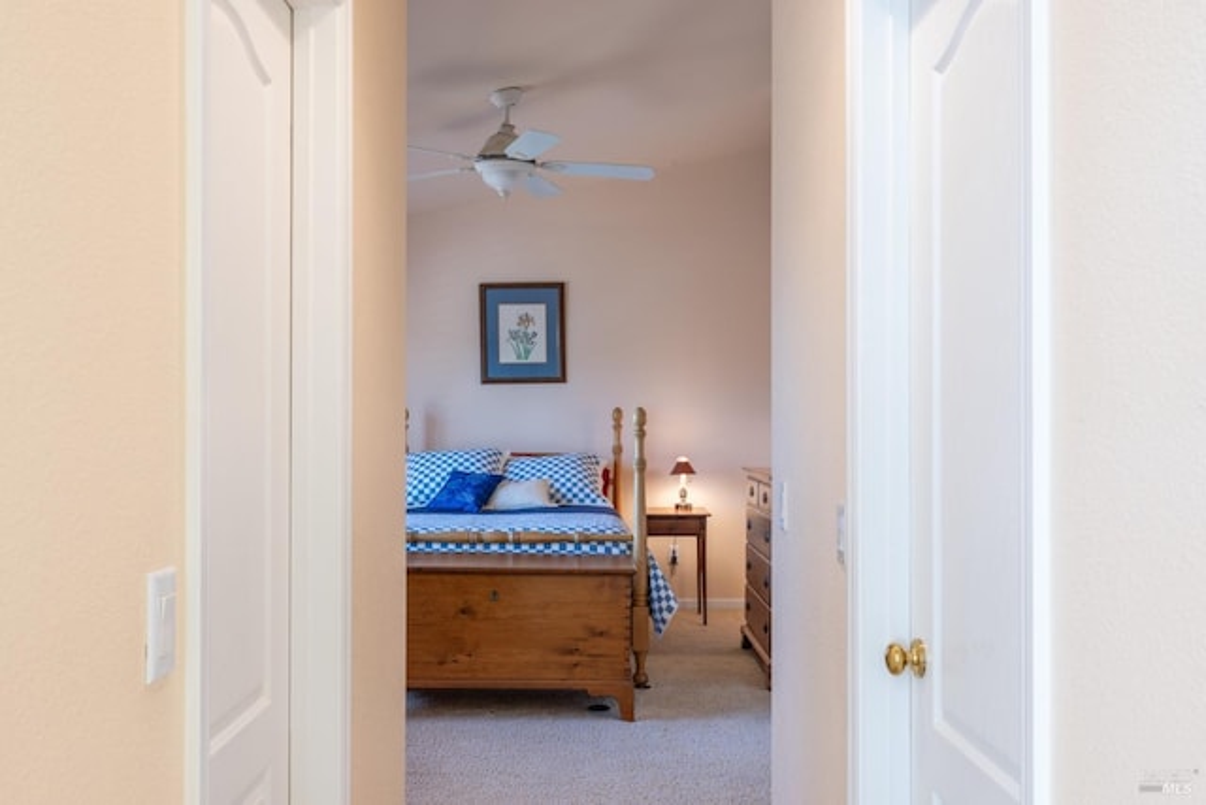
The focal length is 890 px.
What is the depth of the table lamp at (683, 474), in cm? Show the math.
Edges: (684, 456), (679, 509)
Physical size ~ 36.0 cm
Apparent size = sqrt((684 - 679)**2 + (509 - 456)**2) = 53 px
Distance = focal length * physical size / apparent size = 890 * 36.0 / 53 = 604.5 cm
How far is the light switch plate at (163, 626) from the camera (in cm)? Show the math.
Edges: (162, 568), (159, 679)
Physical size ~ 11.2 cm
Apparent size = sqrt((162 - 159)**2 + (679 - 568)**2) = 111 px
Distance = focal length * physical size / apparent size = 890 * 11.2 / 111 = 89.8 cm
